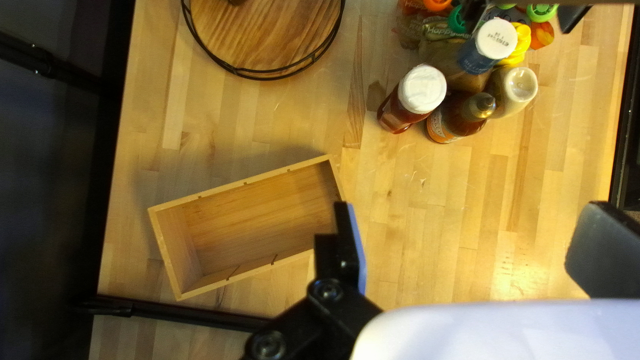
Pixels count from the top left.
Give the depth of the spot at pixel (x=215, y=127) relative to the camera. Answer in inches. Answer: 24.3 in
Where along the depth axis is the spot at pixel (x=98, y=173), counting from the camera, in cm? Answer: 79.3 cm
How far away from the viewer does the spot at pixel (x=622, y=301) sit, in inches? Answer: 3.3 in
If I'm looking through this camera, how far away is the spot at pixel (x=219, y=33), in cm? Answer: 59.7 cm
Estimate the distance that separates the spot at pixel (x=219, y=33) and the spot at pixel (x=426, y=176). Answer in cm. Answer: 38.4 cm
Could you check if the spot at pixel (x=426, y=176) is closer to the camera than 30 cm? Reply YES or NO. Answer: NO
